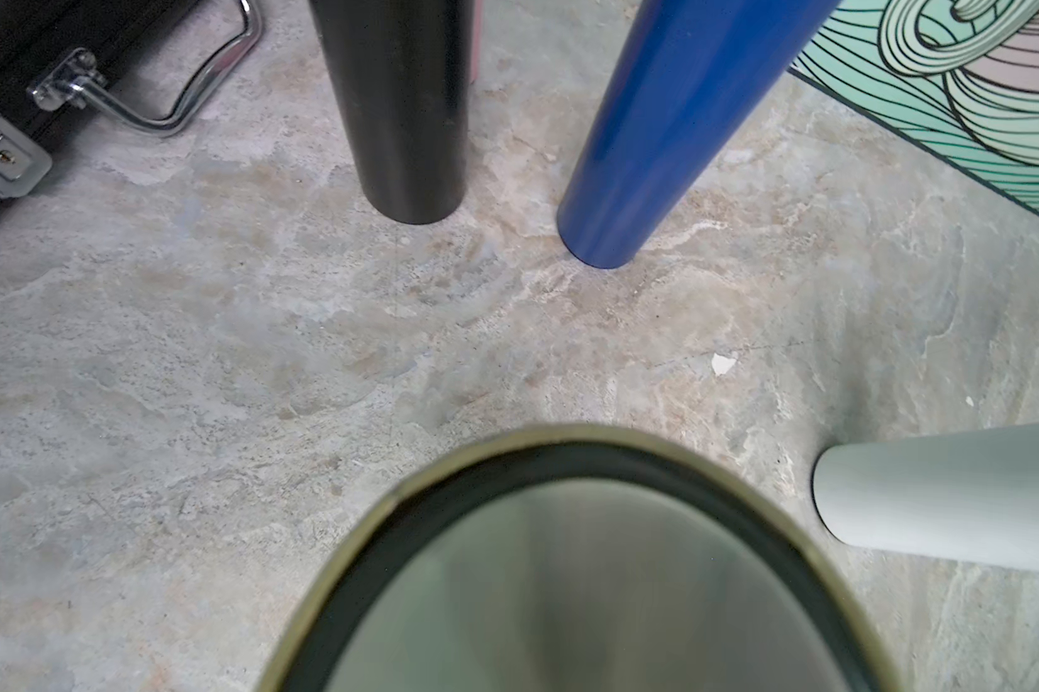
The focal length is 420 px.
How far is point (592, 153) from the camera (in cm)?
23.4
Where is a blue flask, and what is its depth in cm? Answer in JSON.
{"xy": [667, 107], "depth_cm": 18.0}
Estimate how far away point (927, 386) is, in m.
0.36
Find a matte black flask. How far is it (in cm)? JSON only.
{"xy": [399, 89], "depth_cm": 17.9}
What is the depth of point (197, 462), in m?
0.21
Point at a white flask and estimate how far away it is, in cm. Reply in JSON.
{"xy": [1000, 500], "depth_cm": 19.9}
